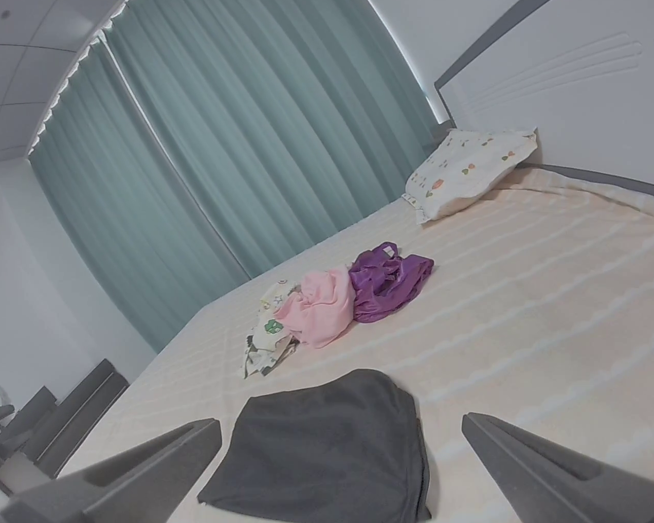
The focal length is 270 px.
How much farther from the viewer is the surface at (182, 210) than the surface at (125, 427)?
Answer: around 125.2cm
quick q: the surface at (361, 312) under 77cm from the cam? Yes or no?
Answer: yes
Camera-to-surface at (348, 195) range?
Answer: around 178.0cm
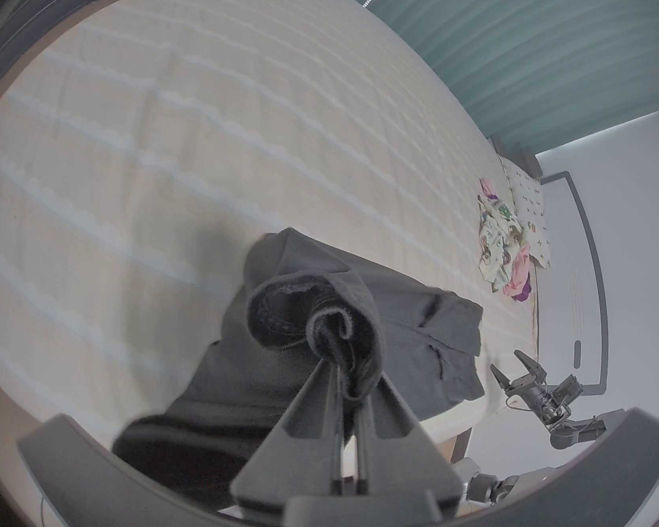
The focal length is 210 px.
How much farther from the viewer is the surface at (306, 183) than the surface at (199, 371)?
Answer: around 8.1cm
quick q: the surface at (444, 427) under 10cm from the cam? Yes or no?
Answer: no
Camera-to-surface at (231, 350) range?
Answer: around 15.3cm
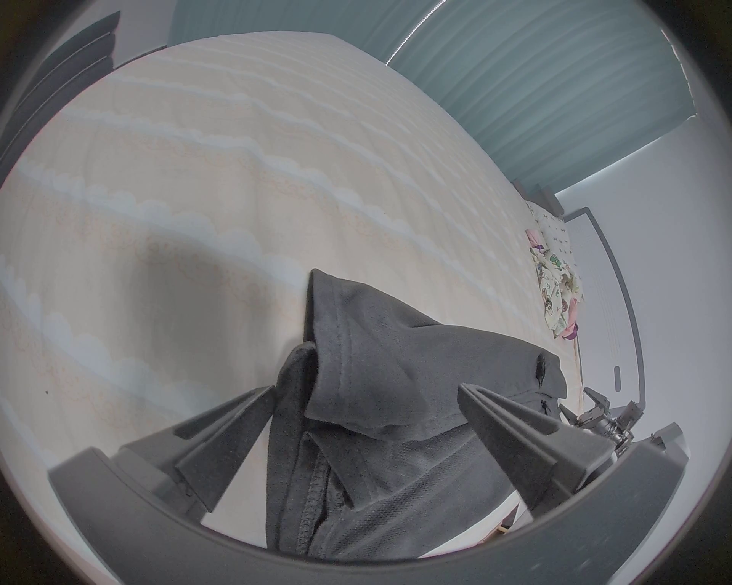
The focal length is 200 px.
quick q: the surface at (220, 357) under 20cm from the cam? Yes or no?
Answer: yes
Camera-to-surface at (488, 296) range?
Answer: around 23.3cm
